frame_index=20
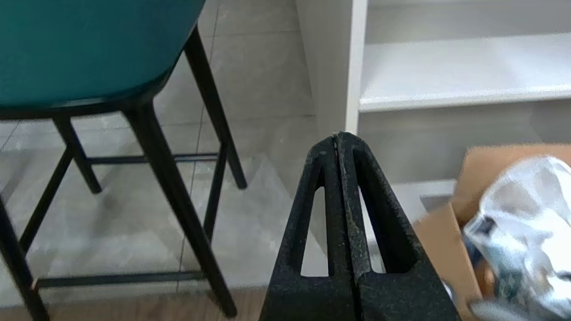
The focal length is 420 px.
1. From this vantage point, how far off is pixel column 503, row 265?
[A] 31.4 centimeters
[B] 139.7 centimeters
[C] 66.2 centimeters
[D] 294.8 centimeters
C
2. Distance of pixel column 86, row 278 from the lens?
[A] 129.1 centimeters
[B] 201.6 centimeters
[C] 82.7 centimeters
C
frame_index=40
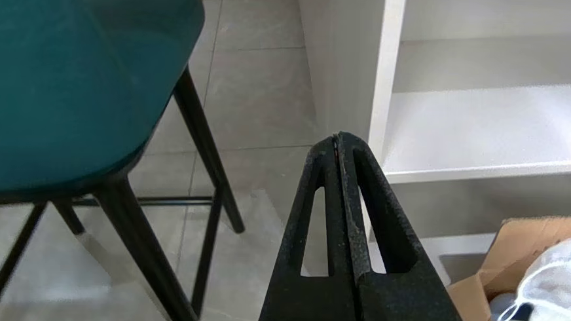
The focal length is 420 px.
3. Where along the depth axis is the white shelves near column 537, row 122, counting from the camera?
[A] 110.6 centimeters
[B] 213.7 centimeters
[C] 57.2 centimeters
C
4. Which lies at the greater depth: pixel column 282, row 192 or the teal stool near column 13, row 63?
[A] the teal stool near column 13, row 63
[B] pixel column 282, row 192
B
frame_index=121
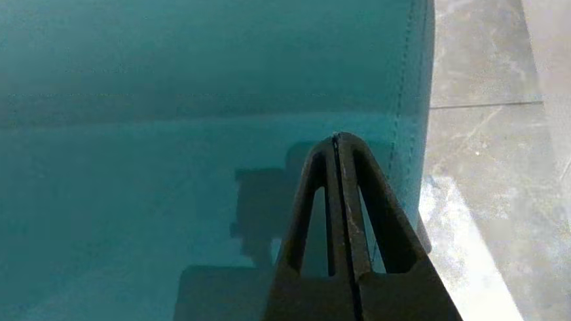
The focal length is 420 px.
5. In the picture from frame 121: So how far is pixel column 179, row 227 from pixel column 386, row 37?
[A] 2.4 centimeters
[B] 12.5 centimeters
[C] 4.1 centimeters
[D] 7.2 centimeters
B
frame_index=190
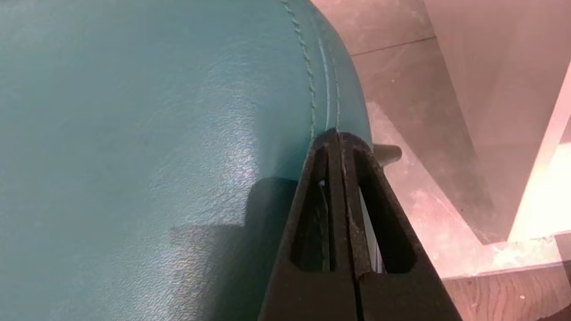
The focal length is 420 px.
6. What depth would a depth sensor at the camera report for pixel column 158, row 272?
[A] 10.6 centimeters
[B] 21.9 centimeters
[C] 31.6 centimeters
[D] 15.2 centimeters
D
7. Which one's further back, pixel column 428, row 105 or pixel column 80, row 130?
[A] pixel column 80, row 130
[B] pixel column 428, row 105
B
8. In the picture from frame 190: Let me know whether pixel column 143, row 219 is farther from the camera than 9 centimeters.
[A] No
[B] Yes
B
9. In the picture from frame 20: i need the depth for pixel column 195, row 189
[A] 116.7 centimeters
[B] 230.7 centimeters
A
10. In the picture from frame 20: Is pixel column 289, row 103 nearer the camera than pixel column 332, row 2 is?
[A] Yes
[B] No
B
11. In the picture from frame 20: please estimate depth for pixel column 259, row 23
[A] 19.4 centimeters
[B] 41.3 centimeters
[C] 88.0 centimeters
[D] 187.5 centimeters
D
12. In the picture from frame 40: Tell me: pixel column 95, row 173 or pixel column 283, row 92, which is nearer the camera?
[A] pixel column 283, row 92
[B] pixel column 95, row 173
B
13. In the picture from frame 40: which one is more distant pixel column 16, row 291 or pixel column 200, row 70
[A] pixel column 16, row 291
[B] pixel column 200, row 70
B
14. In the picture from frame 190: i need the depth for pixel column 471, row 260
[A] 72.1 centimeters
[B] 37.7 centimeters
A
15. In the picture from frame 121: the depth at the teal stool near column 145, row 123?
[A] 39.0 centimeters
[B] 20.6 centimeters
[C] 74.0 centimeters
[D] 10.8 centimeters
B
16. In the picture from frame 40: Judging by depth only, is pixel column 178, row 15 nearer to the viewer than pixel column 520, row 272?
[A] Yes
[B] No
A
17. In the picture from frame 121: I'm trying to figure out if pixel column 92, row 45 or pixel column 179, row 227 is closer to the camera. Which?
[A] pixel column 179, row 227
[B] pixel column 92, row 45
A
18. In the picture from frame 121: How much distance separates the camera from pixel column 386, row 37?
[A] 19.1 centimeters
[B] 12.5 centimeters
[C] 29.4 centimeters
A
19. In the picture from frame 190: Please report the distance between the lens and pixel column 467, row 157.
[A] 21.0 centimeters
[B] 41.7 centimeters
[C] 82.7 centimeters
C
